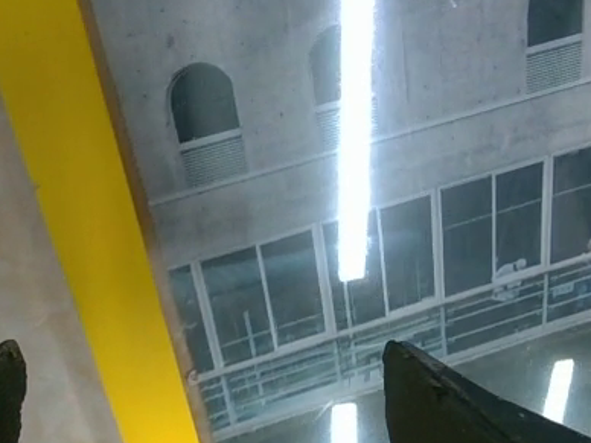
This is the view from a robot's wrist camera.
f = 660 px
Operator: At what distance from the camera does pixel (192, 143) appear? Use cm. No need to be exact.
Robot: around 17 cm
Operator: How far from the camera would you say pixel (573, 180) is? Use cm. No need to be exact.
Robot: around 21 cm
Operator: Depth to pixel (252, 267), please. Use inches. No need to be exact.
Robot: around 8 in
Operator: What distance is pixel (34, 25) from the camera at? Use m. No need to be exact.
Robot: around 0.13 m
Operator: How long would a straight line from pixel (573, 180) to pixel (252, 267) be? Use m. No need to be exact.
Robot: around 0.10 m
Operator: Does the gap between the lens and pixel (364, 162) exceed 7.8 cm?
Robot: yes
